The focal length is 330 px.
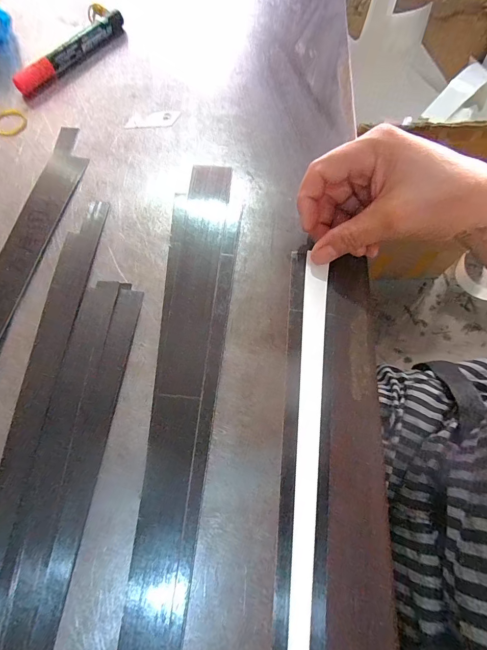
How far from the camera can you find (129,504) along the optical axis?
0.635 feet

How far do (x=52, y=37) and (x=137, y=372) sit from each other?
1.316 ft

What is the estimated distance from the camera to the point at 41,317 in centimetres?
24.0

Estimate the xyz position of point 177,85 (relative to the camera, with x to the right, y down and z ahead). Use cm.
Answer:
(-6.5, -23.5, 33.7)

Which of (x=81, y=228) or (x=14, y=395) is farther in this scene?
(x=81, y=228)

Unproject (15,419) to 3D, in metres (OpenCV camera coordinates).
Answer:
(-0.146, 0.061, 0.212)

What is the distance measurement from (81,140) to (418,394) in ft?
1.426

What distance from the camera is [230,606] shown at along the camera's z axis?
6.91 inches

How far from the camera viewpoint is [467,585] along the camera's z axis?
21.5cm

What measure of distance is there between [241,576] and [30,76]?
1.458 ft

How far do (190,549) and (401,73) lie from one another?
4.315 ft

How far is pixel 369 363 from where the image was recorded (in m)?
0.229

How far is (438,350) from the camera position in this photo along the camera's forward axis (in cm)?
112.4

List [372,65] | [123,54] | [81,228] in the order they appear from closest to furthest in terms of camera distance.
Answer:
[81,228], [123,54], [372,65]

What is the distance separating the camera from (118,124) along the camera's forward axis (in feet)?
1.033

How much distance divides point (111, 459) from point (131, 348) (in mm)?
72

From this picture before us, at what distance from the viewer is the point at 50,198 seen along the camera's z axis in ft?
0.907

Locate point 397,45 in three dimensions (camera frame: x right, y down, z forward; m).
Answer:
(0.421, -0.762, 0.943)

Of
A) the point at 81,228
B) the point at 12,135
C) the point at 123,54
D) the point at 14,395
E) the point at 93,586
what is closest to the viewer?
the point at 93,586

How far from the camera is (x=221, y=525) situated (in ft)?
0.624

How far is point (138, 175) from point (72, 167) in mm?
57

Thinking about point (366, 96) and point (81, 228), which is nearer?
point (81, 228)

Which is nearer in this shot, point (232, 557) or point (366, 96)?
point (232, 557)
